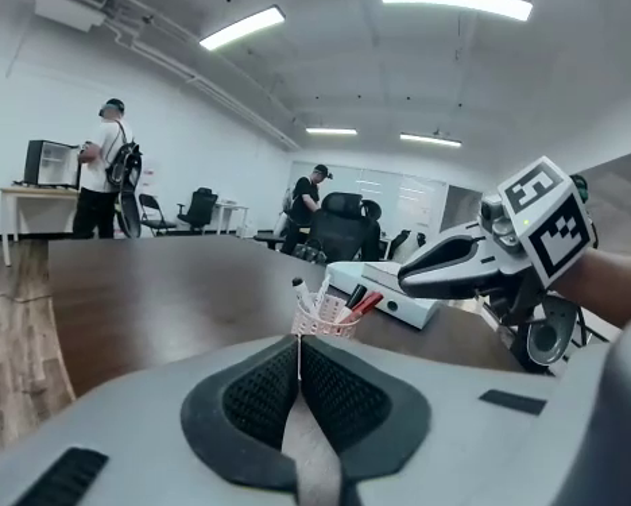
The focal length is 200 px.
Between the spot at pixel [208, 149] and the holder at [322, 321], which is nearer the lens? The holder at [322, 321]
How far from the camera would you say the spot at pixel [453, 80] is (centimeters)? 244.9 cm
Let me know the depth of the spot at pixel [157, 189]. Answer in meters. 2.662 m
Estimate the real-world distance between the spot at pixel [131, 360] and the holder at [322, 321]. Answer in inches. 9.8 in
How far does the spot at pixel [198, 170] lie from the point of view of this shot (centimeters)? 327.1 cm
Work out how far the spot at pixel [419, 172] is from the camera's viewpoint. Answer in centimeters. 447.3 cm
